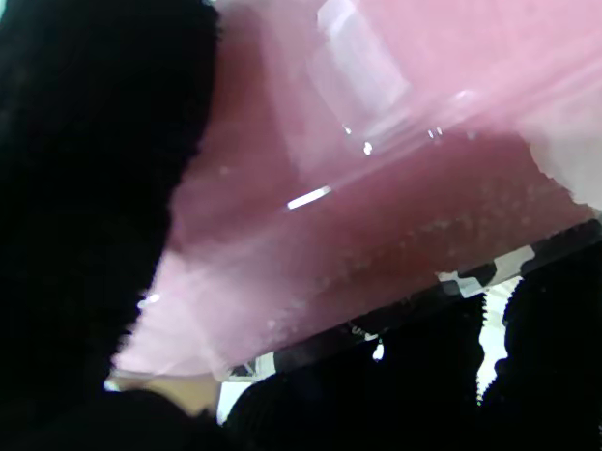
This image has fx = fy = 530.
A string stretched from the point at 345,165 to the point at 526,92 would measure 1.0 in.
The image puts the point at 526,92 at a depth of 2.4 in.
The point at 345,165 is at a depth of 2.7 in.
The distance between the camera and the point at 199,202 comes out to 3.0 in.
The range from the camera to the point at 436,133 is 2.6 in.
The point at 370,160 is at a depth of 2.7 in.
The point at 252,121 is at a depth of 3.0 in.
